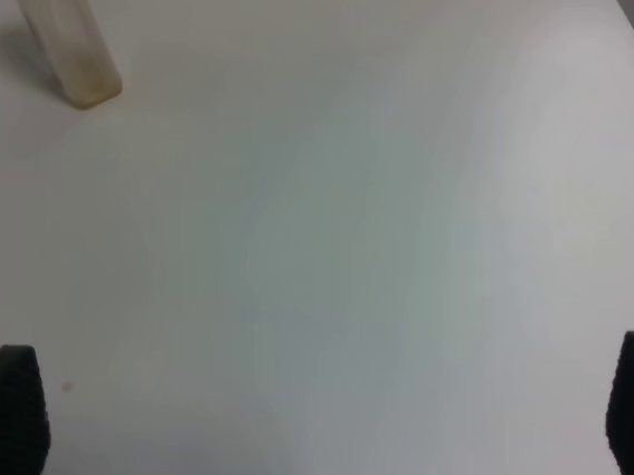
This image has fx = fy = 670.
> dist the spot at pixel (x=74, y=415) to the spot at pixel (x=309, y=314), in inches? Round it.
5 in
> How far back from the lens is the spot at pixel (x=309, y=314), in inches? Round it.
15 in
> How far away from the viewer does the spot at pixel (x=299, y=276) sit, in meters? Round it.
0.40 m
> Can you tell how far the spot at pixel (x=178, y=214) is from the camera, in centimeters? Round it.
44 cm
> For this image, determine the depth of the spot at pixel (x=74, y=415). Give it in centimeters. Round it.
35 cm
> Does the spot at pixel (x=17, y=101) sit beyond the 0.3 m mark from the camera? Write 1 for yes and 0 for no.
1
